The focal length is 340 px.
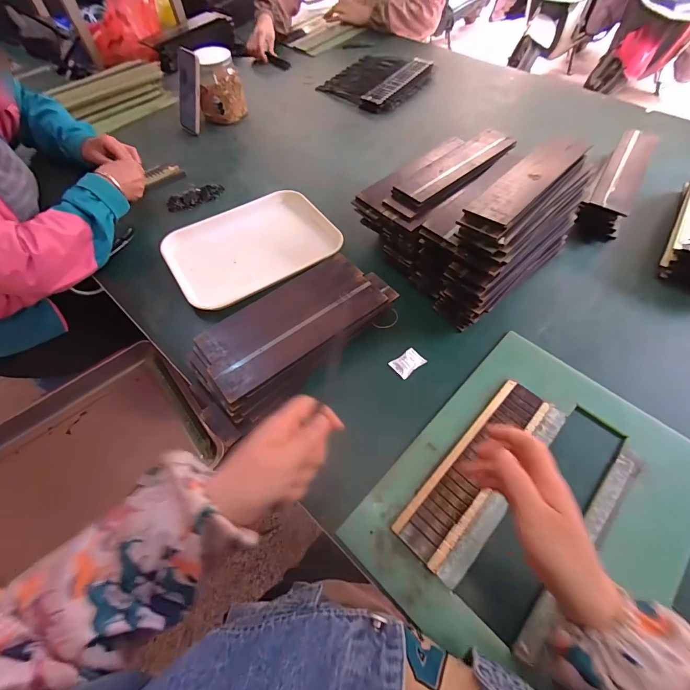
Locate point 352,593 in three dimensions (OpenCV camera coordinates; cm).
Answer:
(0.9, 31.4, 43.1)

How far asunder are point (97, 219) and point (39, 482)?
0.56m

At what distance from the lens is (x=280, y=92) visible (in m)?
0.98

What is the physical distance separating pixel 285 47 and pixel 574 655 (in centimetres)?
148.5

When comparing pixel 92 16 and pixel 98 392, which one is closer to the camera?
pixel 98 392

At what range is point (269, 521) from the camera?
103.6cm

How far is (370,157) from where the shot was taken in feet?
2.78

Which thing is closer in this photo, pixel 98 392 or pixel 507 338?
pixel 507 338

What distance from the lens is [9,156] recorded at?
0.68m

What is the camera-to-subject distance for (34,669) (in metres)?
0.21

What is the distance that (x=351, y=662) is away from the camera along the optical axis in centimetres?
20.9

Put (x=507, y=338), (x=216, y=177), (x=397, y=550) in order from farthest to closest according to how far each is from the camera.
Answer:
(x=216, y=177) > (x=507, y=338) > (x=397, y=550)

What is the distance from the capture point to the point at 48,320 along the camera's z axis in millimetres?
751

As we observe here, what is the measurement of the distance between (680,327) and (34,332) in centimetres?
122.8

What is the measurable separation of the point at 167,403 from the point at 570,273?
868mm

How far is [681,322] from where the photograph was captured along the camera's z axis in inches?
21.42

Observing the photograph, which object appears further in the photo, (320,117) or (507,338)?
(320,117)

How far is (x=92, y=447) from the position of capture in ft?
2.47

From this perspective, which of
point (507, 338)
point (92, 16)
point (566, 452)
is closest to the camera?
point (566, 452)

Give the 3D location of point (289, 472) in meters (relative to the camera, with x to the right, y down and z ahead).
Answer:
(-0.045, 0.105, 0.280)

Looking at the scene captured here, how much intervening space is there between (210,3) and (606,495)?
5.509 ft

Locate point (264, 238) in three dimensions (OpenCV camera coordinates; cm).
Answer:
(-15.6, -20.5, 65.9)

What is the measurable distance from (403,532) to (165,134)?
102.4 centimetres
